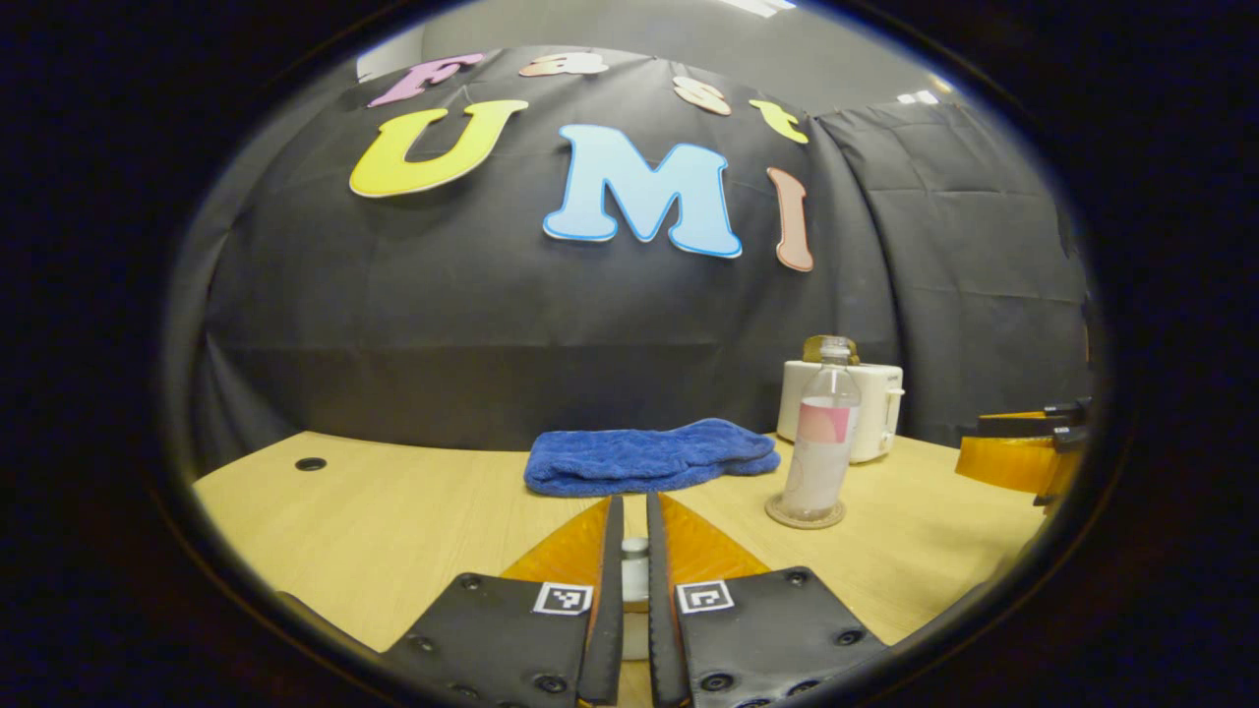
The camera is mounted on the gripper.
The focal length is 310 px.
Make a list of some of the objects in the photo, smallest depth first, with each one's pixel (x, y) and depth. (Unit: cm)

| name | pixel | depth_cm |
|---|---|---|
| clear bottle | [829, 409] | 23.1 |
| blue towel | [601, 463] | 35.0 |
| blue letter M | [689, 174] | 51.4 |

